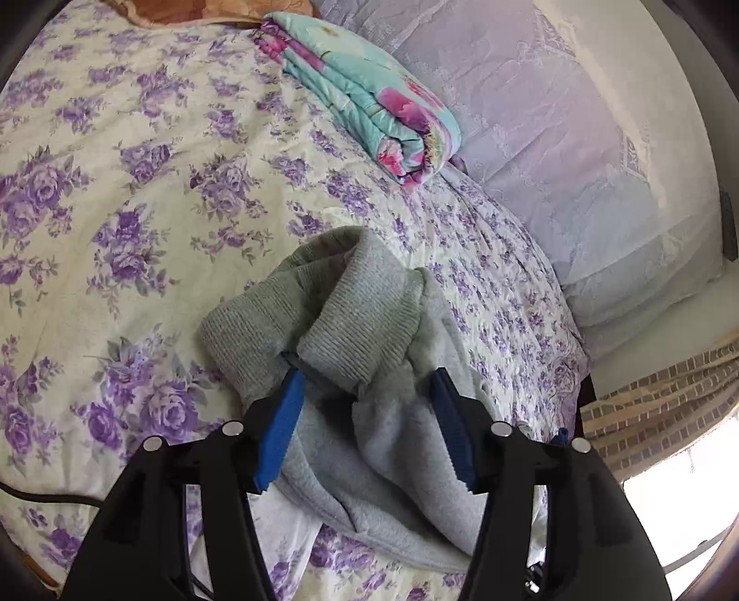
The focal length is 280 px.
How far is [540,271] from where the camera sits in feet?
2.542

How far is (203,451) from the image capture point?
0.207 ft

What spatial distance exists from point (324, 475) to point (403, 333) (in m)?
0.082

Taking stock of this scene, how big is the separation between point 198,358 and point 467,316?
418 mm

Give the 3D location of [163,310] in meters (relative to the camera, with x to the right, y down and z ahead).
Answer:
(-0.104, 0.003, 0.119)

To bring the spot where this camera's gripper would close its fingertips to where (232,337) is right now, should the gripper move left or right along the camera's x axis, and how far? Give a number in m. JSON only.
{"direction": "left", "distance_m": 0.061}

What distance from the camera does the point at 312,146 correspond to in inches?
11.57

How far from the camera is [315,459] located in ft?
0.405

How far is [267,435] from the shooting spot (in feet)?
0.244

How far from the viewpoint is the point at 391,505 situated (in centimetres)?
12.2

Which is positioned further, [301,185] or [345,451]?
[301,185]

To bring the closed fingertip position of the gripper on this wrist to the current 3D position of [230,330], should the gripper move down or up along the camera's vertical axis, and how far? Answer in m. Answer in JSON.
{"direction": "up", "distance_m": 0.023}

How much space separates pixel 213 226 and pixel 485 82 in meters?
0.806

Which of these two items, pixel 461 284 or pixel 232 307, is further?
pixel 461 284

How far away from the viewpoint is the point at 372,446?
0.374 ft

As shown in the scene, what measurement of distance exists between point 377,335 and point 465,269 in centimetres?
47.2

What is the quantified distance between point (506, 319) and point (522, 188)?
0.407m

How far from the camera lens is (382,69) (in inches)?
16.04

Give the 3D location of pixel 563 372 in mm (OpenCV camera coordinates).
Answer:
(709, 243, 824)

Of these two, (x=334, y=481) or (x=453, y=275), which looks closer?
(x=334, y=481)

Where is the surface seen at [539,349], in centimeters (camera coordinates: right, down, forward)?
(52.7, 13.6, 74.5)

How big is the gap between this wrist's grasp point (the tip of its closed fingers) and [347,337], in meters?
0.026

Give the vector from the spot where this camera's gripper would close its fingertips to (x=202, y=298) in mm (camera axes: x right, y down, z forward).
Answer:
(-90, -38, 8)

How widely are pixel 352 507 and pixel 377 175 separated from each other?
396mm

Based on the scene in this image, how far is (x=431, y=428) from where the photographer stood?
0.112 meters

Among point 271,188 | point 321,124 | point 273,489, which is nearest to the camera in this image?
point 273,489

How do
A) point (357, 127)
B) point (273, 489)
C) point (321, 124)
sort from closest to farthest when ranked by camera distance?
point (273, 489) < point (321, 124) < point (357, 127)
